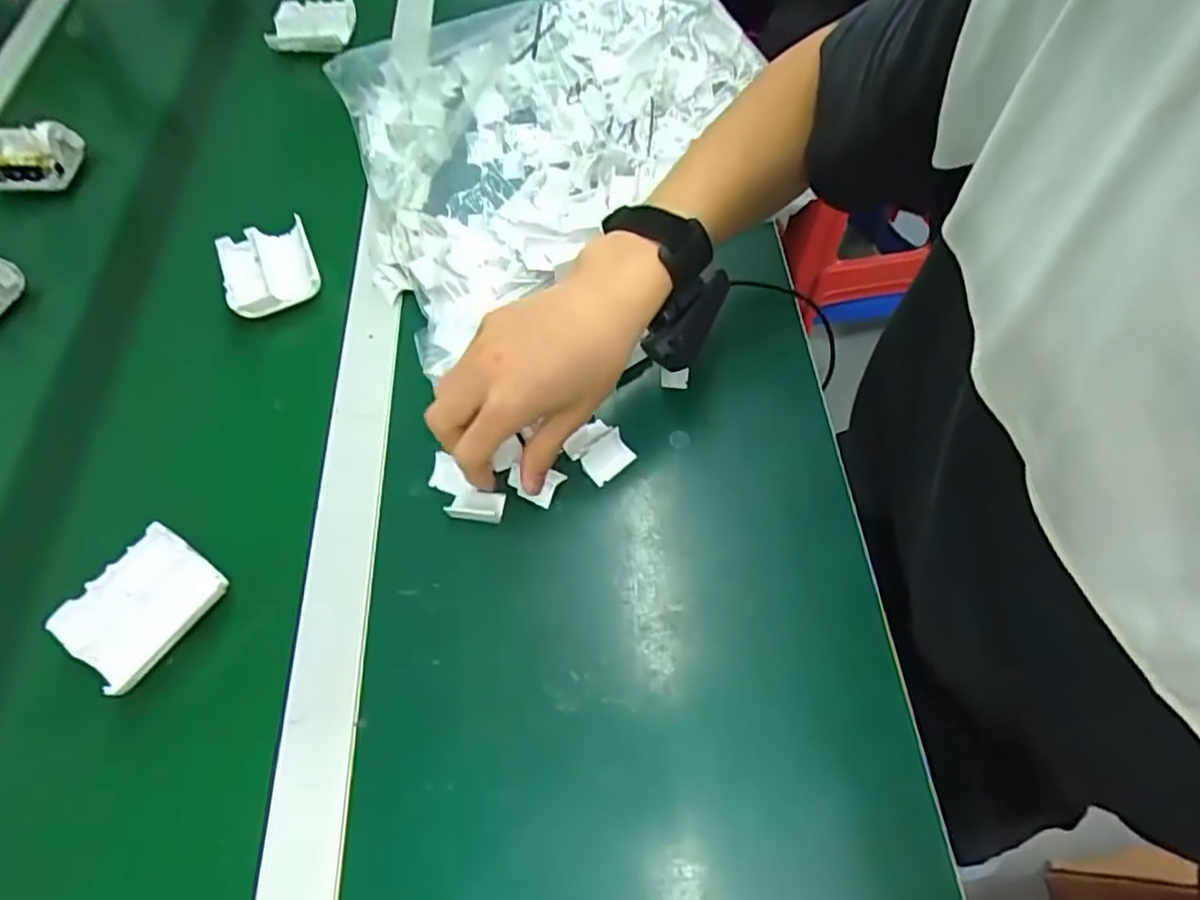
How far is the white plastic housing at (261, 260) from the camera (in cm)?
53.0
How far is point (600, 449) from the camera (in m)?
0.435
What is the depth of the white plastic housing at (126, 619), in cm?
39.4
